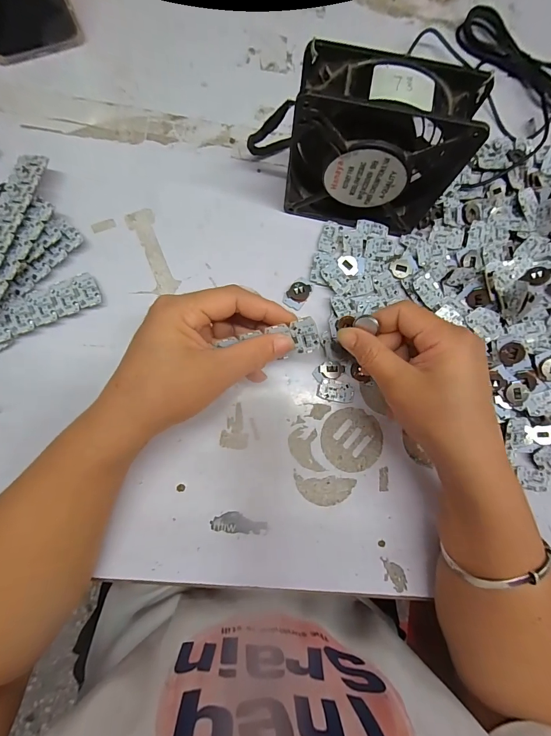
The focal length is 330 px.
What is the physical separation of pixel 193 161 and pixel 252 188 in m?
0.061

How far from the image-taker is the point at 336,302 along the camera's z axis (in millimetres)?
296

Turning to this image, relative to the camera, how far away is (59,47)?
31.2 cm

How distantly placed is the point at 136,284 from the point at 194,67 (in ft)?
0.737

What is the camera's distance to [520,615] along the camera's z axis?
0.220 metres

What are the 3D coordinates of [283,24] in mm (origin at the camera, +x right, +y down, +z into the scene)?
(8, -349, 340)

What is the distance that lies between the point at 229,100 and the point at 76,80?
0.462 ft

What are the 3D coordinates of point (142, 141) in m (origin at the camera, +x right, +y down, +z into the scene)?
(-0.123, -0.211, 0.311)

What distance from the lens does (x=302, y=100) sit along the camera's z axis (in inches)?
7.95

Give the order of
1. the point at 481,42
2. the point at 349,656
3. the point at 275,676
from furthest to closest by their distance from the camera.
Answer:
the point at 481,42
the point at 349,656
the point at 275,676

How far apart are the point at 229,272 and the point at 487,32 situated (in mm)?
375

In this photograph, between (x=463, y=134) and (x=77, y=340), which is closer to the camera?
(x=463, y=134)

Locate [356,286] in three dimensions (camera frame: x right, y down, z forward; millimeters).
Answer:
(73, -74, 302)

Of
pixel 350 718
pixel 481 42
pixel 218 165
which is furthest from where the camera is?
pixel 481 42

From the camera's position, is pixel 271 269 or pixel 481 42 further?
pixel 481 42

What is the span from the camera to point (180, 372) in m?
0.195

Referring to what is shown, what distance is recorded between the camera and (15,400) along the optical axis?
0.878 feet

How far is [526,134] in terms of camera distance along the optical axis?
0.349 meters

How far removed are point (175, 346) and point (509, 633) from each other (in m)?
0.291

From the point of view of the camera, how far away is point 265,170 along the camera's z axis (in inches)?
12.47

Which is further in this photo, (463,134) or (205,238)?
(205,238)

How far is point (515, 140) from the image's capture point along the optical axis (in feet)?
1.106

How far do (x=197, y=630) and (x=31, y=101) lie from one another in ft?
1.531
